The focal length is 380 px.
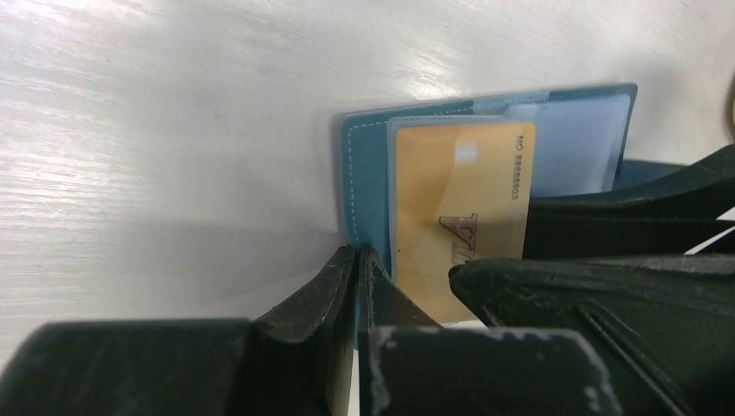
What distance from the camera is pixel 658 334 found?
9.8 cm

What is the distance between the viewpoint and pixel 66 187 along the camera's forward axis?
10.6 centimetres

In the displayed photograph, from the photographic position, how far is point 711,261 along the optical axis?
0.100 m

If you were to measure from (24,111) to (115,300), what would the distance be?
0.201ft

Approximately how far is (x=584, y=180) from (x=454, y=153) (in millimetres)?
98

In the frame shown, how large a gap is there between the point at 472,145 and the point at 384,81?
0.040m

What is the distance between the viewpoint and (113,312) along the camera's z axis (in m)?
0.124

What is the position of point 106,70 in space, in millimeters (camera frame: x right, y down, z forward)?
(-72, -38, 100)

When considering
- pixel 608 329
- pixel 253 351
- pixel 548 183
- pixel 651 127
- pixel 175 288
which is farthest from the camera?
pixel 651 127

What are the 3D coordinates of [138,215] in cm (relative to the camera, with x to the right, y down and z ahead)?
(-7.3, 0.1, 11.6)

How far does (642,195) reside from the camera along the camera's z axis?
0.154m

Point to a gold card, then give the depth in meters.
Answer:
(455, 208), 0.147 meters

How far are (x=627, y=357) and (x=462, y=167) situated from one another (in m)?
0.078

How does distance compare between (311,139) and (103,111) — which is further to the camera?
(311,139)

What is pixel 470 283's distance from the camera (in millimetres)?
116

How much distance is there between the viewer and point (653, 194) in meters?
0.152

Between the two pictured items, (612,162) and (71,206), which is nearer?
(71,206)

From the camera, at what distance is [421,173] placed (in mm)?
141
